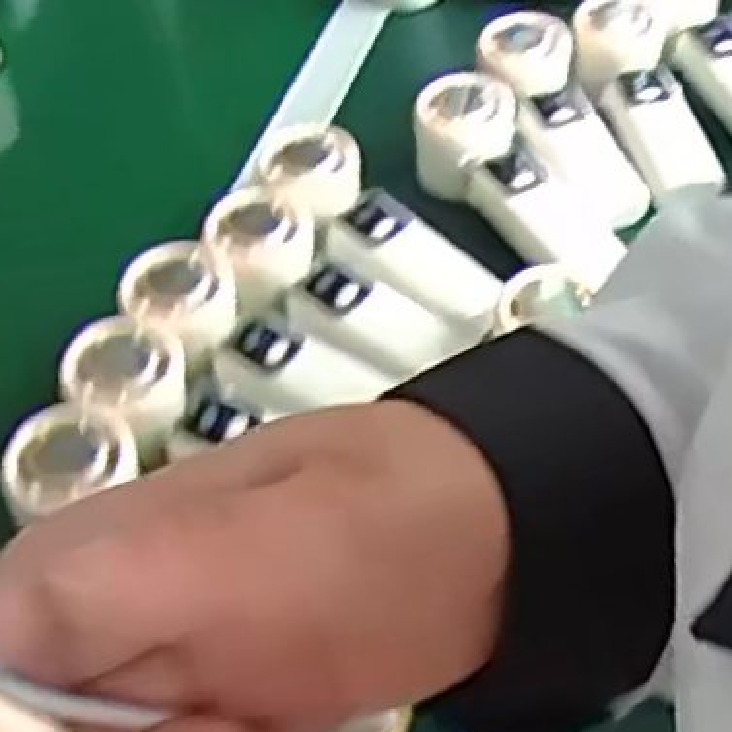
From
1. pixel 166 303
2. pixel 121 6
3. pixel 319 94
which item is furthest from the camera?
pixel 121 6

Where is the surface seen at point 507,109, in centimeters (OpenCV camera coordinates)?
(8.4, -15.2, 66.9)

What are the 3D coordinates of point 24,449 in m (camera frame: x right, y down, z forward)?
(-0.149, 0.036, 0.505)

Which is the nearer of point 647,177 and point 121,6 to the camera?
point 647,177

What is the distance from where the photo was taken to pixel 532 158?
2.135ft

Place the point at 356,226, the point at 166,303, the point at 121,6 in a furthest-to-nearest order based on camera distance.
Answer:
the point at 121,6 > the point at 356,226 > the point at 166,303

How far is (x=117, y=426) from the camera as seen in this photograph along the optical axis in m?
0.520

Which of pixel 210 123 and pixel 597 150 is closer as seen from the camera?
pixel 597 150

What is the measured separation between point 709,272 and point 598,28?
47.7 centimetres

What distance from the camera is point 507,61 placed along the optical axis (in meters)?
0.703

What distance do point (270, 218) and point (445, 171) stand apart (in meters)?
0.114

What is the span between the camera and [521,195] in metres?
0.635

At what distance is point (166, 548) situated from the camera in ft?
0.611

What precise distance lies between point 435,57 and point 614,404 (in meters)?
0.644

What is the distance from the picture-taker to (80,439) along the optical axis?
1.682ft

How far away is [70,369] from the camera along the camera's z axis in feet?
1.763

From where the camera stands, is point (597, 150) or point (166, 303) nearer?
point (166, 303)

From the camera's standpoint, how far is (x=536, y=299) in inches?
21.63

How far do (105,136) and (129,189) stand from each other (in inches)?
2.55

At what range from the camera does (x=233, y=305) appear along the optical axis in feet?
1.907

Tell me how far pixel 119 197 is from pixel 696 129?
0.790 meters

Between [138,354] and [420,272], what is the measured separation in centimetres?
15.5

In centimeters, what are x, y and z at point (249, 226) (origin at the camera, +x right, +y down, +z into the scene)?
(-6.2, -7.4, 60.6)
